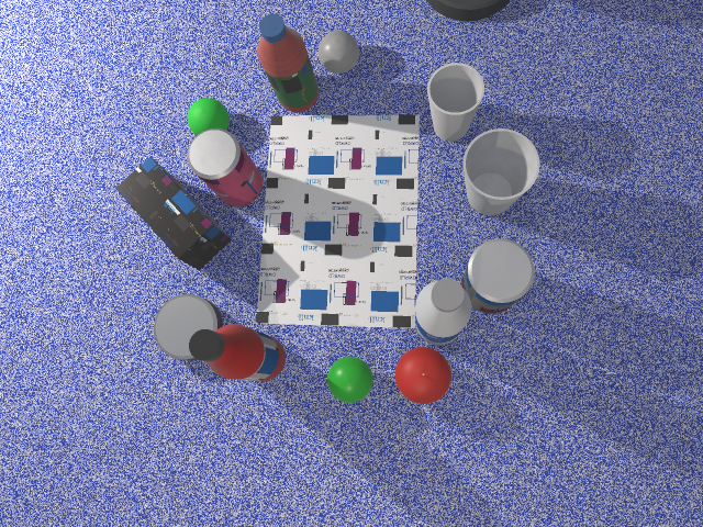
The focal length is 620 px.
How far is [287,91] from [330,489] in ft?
1.687

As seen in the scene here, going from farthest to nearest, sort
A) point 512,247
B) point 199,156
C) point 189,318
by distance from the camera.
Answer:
point 189,318 → point 199,156 → point 512,247

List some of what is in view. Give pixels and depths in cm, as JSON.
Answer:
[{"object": "cup", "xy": [455, 97], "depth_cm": 81.9}, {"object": "can", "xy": [498, 276], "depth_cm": 69.0}, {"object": "ball", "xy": [349, 379], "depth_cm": 73.6}]

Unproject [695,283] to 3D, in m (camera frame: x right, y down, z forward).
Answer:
(0.432, 0.025, 0.773)

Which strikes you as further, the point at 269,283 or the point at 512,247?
the point at 269,283

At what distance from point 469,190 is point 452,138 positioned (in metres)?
0.115

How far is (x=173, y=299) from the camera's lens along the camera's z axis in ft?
2.636

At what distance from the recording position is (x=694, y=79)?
82.7 centimetres

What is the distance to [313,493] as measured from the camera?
0.768m

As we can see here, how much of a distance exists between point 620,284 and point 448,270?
0.216 m

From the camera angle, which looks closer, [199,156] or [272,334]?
[199,156]

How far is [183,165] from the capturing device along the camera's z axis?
2.880 ft

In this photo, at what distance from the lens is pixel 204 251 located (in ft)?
2.659

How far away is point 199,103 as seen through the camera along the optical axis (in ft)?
2.737

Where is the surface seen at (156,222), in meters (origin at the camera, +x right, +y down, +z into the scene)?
(-0.247, -0.052, 0.780)

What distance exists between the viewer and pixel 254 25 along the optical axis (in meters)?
0.912

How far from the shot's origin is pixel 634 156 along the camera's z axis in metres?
0.814

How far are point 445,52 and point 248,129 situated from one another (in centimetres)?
29.9
